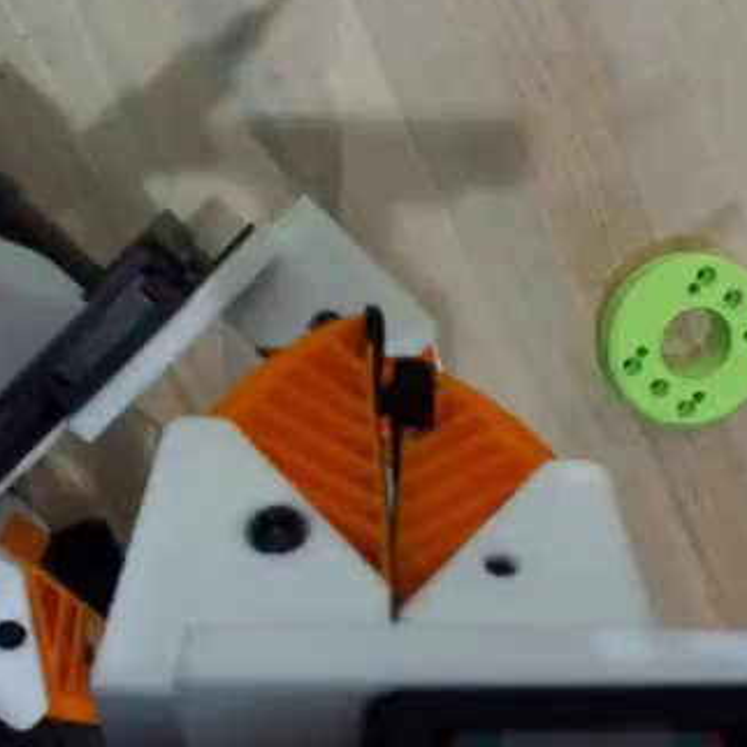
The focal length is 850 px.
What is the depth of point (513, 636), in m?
0.11
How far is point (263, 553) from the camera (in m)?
0.14
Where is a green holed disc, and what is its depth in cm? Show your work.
Position in the image: (687, 388)
Endpoints: (687, 254), (687, 423)
Size in pixels = 423 - 254 = 169 px
True size ≈ 8.8 cm
Depth = focal length × true size / size in pixels = 850 × 8.8 / 169 = 44.3 cm
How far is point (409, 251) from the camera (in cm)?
41.9
